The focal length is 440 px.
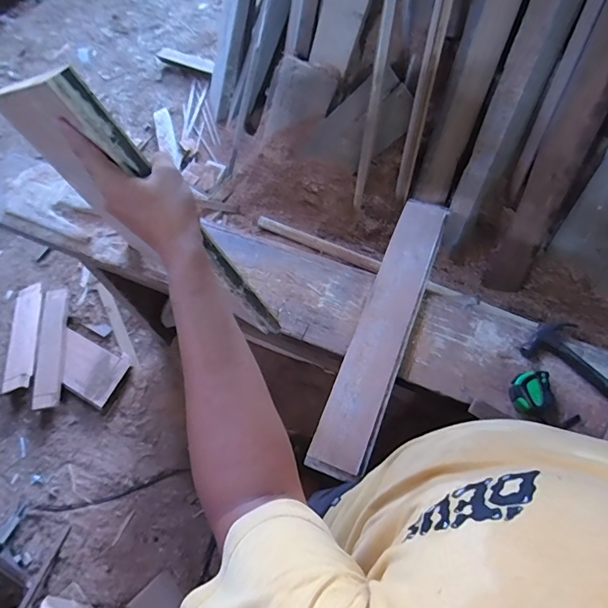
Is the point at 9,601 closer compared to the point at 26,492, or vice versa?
the point at 9,601

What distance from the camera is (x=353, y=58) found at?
1374 mm

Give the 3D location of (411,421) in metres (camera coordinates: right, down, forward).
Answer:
(0.306, 0.334, 1.243)

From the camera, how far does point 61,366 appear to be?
1.564 meters

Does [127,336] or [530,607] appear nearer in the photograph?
[530,607]

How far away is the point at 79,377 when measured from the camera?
1.541m

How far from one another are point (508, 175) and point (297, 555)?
1249 millimetres

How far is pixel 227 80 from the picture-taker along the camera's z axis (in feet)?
5.985

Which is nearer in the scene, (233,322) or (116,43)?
(233,322)

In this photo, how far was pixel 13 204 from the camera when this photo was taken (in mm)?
1086

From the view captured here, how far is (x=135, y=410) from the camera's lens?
4.987ft

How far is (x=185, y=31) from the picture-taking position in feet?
7.775

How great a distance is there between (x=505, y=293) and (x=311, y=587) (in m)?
1.257

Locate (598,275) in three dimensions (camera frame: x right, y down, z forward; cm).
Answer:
(80.3, -7.7, 118.6)

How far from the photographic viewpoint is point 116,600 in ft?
4.070

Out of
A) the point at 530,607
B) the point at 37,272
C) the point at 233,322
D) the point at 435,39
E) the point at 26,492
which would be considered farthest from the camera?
the point at 37,272

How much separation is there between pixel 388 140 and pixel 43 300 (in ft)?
4.658

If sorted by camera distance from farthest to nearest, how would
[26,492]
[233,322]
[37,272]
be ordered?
1. [37,272]
2. [26,492]
3. [233,322]

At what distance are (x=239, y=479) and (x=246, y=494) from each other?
0.012 meters

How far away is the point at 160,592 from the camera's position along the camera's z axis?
125.8 centimetres

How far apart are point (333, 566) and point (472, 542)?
0.089 meters

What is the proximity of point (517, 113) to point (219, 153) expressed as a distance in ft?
3.765

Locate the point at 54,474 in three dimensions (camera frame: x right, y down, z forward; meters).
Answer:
(-0.821, 0.563, 1.436)
